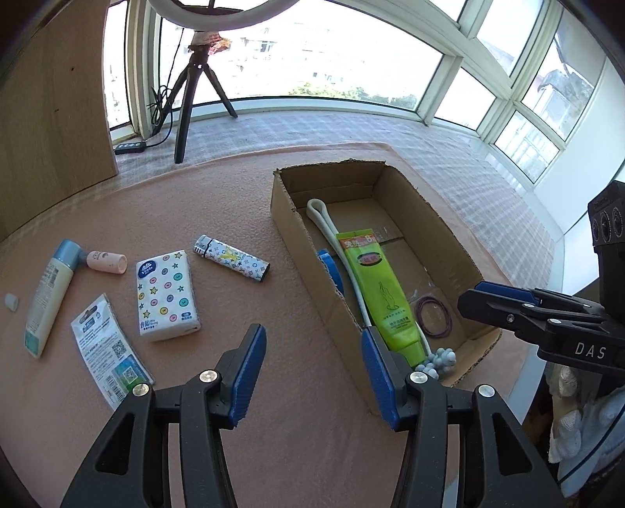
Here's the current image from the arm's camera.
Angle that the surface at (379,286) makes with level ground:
11 deg
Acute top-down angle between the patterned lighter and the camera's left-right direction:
19 deg
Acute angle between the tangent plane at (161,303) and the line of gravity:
88 deg
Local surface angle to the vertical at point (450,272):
9 deg
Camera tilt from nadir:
38 deg
